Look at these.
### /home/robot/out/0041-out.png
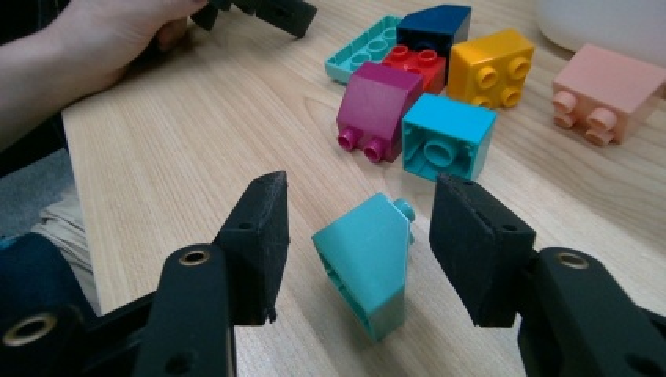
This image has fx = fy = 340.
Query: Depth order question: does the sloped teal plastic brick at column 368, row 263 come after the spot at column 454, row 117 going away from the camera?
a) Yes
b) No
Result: b) No
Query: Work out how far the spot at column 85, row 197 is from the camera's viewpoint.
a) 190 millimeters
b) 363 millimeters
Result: a) 190 millimeters
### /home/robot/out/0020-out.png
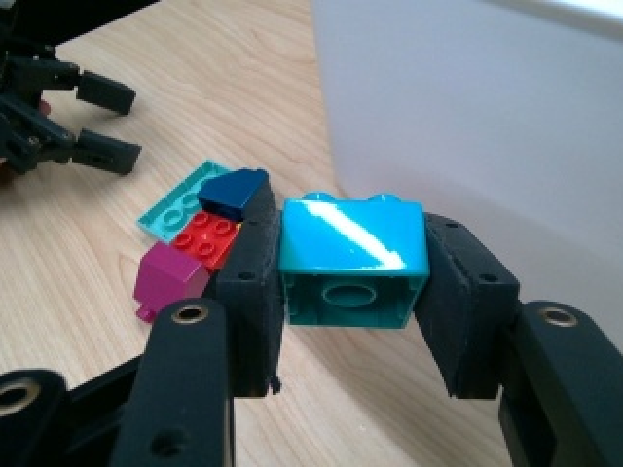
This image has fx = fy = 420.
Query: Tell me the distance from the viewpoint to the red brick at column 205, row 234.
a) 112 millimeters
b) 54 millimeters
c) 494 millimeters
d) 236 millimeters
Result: d) 236 millimeters
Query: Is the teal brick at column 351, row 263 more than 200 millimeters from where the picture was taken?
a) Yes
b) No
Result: b) No
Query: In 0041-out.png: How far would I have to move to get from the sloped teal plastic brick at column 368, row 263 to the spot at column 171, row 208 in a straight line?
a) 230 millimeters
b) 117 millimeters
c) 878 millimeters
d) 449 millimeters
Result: b) 117 millimeters
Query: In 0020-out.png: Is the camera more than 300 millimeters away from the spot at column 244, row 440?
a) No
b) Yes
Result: a) No
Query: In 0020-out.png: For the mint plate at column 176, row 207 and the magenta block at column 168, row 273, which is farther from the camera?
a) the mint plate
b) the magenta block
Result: a) the mint plate
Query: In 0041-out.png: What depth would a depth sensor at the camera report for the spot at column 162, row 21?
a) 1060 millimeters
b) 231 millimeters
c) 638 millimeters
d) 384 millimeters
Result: b) 231 millimeters
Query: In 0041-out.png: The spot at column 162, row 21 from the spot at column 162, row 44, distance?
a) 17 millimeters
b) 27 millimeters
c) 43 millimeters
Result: c) 43 millimeters
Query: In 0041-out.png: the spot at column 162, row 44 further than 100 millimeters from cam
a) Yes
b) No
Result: a) Yes
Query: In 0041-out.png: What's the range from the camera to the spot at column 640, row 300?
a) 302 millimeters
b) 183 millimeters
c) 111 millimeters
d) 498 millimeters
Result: c) 111 millimeters
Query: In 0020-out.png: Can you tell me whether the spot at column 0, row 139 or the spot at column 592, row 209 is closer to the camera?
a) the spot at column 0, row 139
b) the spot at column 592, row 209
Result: b) the spot at column 592, row 209
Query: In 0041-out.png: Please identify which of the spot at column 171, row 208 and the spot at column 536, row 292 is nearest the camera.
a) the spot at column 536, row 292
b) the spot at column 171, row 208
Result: a) the spot at column 536, row 292
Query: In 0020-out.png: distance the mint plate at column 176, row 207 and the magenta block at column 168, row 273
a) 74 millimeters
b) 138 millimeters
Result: a) 74 millimeters
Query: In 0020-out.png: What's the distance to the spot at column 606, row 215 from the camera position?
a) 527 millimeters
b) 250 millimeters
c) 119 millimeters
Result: c) 119 millimeters
